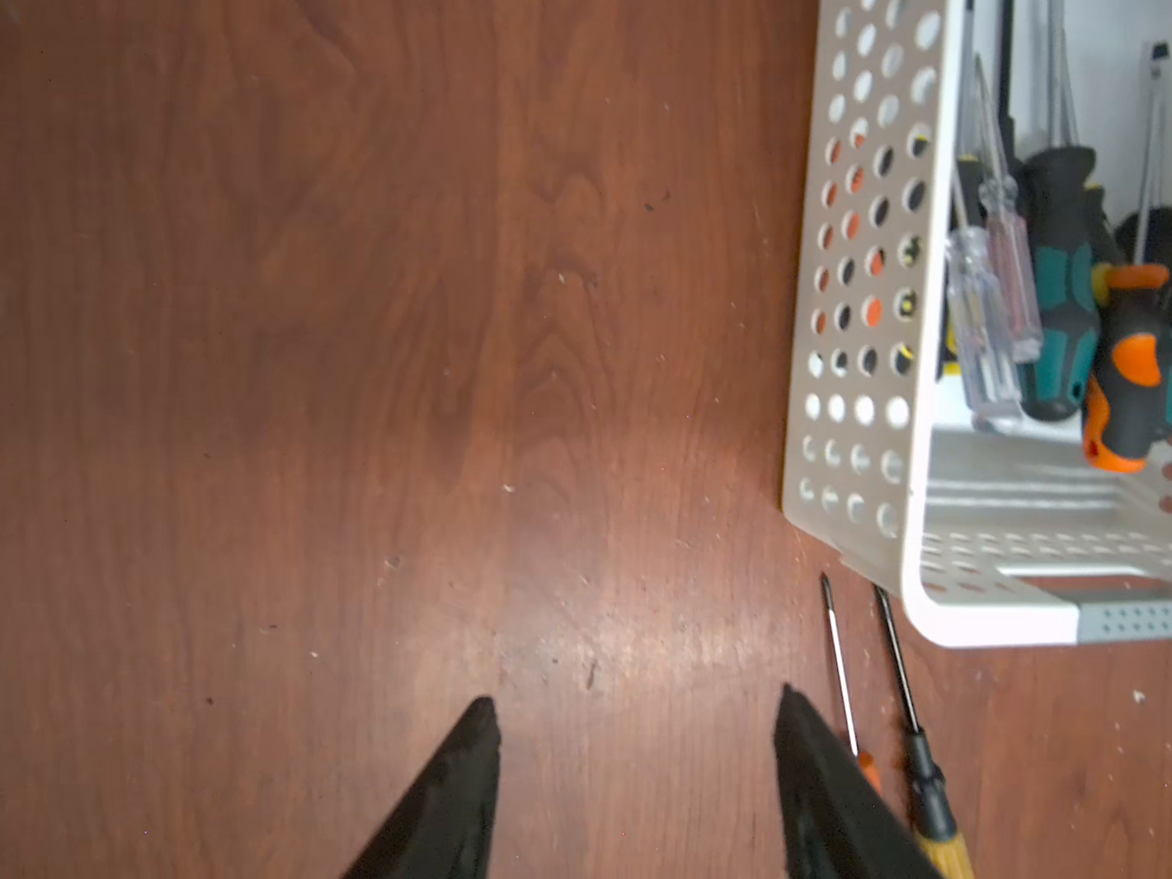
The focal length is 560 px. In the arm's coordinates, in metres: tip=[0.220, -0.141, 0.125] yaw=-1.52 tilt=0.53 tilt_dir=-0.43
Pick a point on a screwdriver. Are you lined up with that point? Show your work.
Screwdriver: pixel (943, 843)
Going straight down, the gripper lands at: (554, 542)
Error right in the image ≈ 0.168 m
Error up in the image ≈ -0.131 m
Image right, in the arm's axes = (cos(yaw), sin(yaw)) = (cos(-1.52), sin(-1.52)) = (0.051, -0.999)
Image up, in the arm's axes = (-sin(yaw), cos(yaw)) = (0.999, 0.051)
Move = error right × image right + error up × image up = 0.168 × (0.051, -0.999) + (-0.131) × (0.999, 0.051) = (-0.122, -0.175) m
Goal = tip + move = (0.220, -0.141) + (-0.122, -0.175) = (0.098, -0.316) m
Length of the move = √((-0.122)² + (-0.175)²) = 0.213 m
Lined up (within 0.02 m)? 0.213 ≥ 0.02, so no
